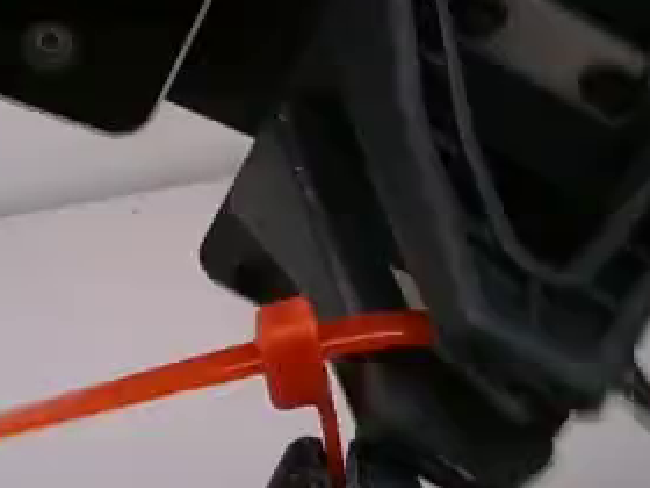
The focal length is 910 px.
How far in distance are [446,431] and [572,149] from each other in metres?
0.061

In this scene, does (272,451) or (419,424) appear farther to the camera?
(272,451)

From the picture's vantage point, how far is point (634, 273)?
0.317 feet

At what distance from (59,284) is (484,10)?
0.708 meters

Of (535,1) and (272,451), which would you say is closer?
(535,1)

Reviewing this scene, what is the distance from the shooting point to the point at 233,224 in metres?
0.161

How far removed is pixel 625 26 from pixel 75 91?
0.091 m

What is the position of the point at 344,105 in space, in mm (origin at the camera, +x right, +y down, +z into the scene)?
(3, -19, 123)

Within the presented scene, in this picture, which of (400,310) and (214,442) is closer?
(400,310)

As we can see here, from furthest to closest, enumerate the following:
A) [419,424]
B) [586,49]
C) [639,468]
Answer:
[639,468], [586,49], [419,424]

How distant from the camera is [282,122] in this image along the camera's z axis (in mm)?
140

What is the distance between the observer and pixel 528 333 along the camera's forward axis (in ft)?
0.267

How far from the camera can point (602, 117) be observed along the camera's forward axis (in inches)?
5.15

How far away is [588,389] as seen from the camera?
8.2 cm

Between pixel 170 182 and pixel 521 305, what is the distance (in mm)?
865

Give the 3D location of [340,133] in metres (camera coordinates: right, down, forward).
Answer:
(0.002, -0.016, 0.130)

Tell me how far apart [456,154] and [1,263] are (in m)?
0.787

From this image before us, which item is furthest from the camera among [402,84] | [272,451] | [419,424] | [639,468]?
[272,451]

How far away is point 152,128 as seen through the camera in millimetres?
894

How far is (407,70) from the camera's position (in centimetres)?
10.9

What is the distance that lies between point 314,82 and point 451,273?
63 mm

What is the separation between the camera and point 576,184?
129mm

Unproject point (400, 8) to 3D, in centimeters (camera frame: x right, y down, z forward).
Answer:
(1.0, -3.1, 11.7)
